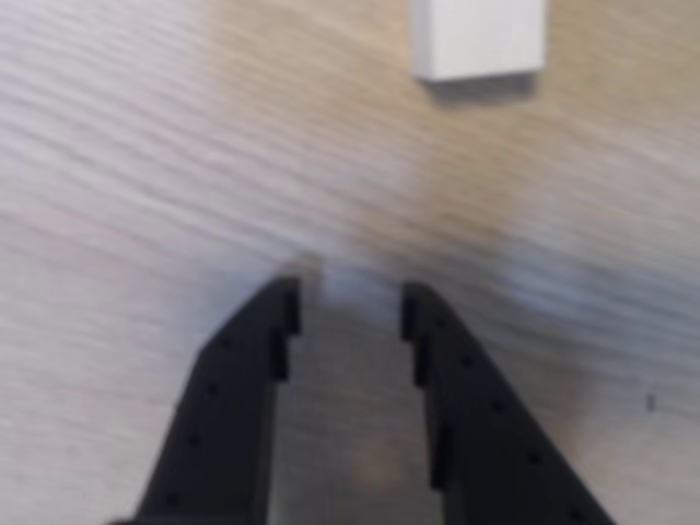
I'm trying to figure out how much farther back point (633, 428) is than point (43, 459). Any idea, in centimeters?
About 2.5 centimeters further away.

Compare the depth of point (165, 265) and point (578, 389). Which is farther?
The more distant is point (578, 389).

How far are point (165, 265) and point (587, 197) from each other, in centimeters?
Estimated: 15.1 centimeters.

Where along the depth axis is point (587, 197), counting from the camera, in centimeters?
Somewhere near 13.8 centimeters.

